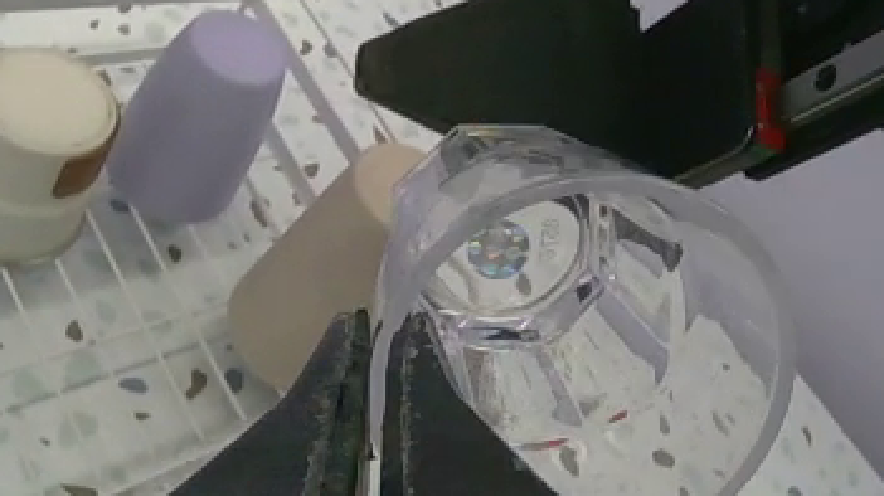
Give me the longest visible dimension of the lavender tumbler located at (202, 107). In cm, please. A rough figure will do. 12 centimetres
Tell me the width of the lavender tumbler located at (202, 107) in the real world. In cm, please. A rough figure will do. 7 centimetres
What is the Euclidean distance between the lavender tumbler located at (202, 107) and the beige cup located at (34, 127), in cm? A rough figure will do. 9 centimetres
